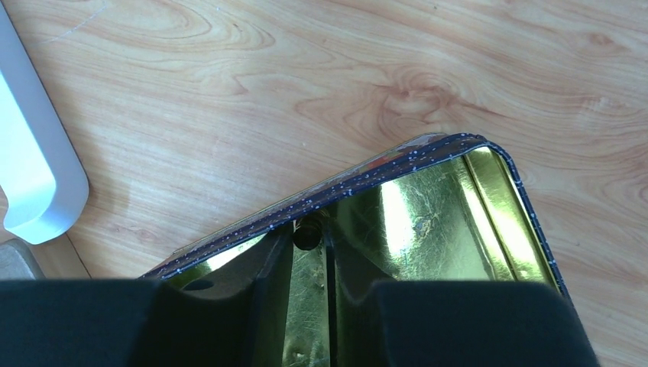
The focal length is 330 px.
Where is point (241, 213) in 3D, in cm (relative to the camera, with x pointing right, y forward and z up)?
(-4.2, 17.3, -1.7)

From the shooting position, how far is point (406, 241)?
0.524 ft

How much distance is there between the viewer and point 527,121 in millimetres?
152

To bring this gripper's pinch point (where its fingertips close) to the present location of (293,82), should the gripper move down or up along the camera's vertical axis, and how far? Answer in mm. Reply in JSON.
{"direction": "up", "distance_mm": 67}

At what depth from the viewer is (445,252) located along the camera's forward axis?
0.522 feet

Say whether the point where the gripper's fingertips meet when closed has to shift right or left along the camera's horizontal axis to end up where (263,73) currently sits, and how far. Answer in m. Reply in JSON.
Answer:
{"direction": "left", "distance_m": 0.022}

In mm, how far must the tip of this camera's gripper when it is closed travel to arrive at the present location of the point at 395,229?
43

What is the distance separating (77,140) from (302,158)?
12.3cm

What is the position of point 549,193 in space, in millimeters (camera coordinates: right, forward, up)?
(110, 156, -6)

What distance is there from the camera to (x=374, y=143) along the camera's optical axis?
160 millimetres

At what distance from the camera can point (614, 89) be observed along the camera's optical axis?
0.478ft

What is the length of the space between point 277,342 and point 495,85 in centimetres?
14.2

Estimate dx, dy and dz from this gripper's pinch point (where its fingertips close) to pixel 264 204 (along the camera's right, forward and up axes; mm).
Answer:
(-23, 22, 8)

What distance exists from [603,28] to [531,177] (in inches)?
2.74

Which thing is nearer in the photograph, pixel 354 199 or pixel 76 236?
pixel 354 199

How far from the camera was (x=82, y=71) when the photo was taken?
168 mm

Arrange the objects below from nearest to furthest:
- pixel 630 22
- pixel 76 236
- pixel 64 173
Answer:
pixel 630 22 → pixel 64 173 → pixel 76 236

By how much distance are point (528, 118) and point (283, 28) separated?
122mm

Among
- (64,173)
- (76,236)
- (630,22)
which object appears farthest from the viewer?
(76,236)

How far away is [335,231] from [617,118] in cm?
14.0

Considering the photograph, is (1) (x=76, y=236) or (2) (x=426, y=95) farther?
(1) (x=76, y=236)

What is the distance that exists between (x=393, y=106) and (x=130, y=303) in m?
0.143

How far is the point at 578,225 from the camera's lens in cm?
15.7

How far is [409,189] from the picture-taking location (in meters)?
0.155

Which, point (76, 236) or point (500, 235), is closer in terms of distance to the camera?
point (500, 235)

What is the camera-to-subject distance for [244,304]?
60 millimetres

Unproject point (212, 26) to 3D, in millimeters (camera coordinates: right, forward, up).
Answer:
(-52, 158, 75)
